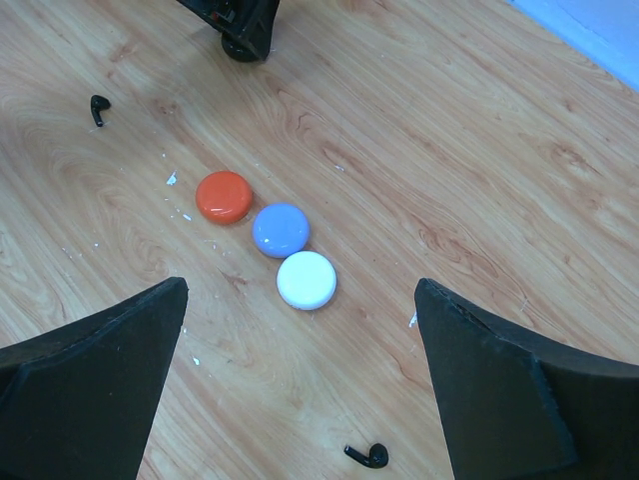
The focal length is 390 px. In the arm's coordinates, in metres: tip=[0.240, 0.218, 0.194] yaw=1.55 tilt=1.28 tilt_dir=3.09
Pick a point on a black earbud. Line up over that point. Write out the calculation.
Black earbud: pixel (377, 454)
Where the gripper would land: (282, 351)
Error right in the image ~ 0.073 m
Error up in the image ~ -0.075 m
Image right, in the arm's axes = (cos(yaw), sin(yaw)) = (cos(1.55), sin(1.55)) = (0.021, 1.000)
Image up, in the arm's axes = (-sin(yaw), cos(yaw)) = (-1.000, 0.021)
Move = error right * image right + error up * image up = 0.073 * (0.021, 1.000) + (-0.075) * (-1.000, 0.021) = (0.077, 0.071) m
New position = tip + move = (0.240, 0.218) + (0.077, 0.071) = (0.317, 0.289) m
Distance to move = sqrt(0.077**2 + 0.071**2) = 0.105 m
Lined up before the move (within 0.02 m)? 0.105 >= 0.02, so no
